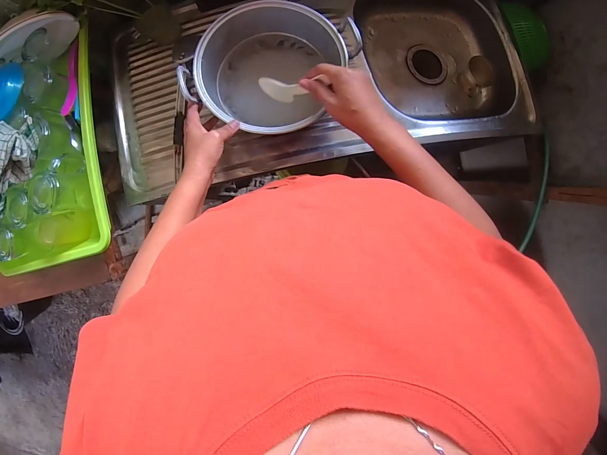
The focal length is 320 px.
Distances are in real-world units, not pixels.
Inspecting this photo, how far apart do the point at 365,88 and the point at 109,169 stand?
33.03 inches

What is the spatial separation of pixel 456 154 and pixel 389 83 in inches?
30.17

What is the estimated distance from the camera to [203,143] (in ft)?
1.323

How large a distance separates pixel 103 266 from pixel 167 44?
1.585 feet

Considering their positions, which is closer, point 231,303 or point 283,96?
point 231,303

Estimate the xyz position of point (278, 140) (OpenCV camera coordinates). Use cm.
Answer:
(-4.6, -17.0, 60.6)

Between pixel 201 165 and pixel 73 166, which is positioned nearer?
pixel 201 165

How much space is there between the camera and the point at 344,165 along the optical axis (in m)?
1.044

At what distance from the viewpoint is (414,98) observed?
70.5 cm

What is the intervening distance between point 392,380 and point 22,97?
656 mm

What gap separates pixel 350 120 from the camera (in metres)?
0.373

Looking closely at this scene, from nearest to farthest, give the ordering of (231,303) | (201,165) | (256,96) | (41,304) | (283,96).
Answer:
(231,303), (201,165), (283,96), (256,96), (41,304)

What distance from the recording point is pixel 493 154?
104.6cm

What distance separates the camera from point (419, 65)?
69.8cm

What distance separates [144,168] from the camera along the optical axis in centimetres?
58.0

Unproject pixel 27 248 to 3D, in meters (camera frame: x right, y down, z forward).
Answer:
(-0.566, 0.032, 0.478)

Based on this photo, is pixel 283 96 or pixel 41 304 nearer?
pixel 283 96

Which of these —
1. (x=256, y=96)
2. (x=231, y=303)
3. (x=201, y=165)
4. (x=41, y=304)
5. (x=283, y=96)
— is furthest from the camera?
(x=41, y=304)

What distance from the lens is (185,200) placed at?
0.387 meters

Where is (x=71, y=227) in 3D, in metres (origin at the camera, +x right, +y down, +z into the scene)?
(-0.417, -0.008, 0.471)

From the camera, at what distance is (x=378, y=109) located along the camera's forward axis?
1.236ft

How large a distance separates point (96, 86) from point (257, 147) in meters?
0.526

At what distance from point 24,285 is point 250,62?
2.403 feet
